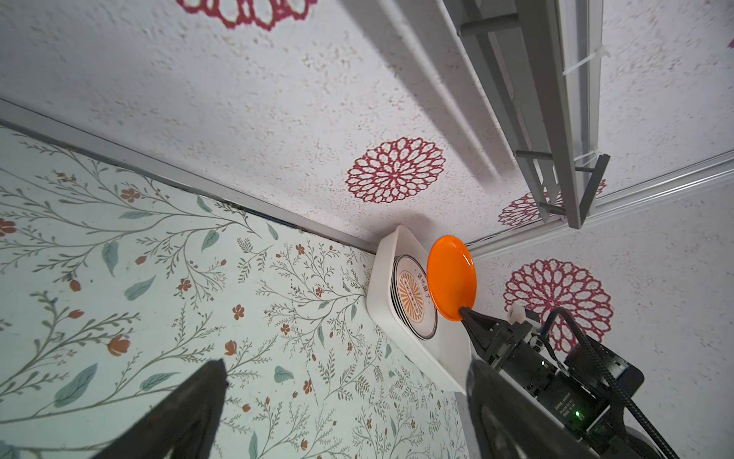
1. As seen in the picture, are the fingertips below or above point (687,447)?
above
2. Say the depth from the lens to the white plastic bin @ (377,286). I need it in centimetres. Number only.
50.6
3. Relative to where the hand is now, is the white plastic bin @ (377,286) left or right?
right
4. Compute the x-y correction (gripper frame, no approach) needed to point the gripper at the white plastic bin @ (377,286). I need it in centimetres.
right 6.9; down 23.6
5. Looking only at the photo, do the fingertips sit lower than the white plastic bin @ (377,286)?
yes
